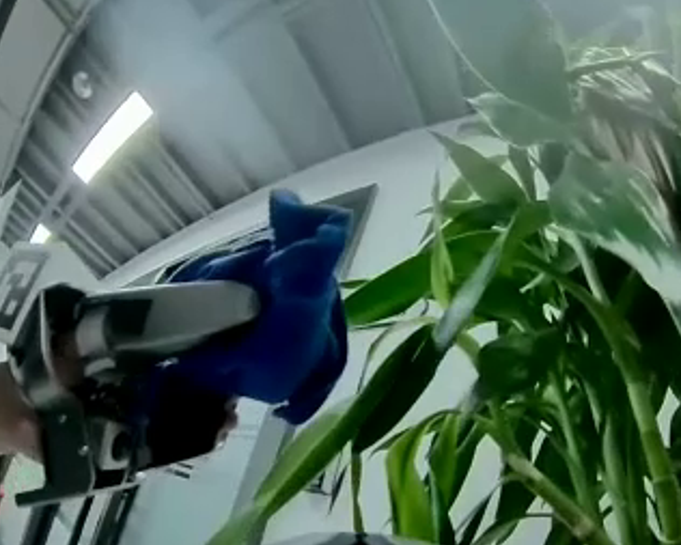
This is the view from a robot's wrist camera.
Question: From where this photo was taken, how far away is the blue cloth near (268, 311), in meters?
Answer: It's about 0.17 m away.

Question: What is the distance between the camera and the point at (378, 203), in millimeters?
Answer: Close to 1507 mm.

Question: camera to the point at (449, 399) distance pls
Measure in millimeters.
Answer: Around 639 mm.

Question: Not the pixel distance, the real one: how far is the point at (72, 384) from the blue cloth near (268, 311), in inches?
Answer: approx 5 in

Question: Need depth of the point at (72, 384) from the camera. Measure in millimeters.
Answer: Estimated at 151 mm.

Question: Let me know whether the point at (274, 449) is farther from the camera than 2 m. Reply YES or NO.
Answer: NO

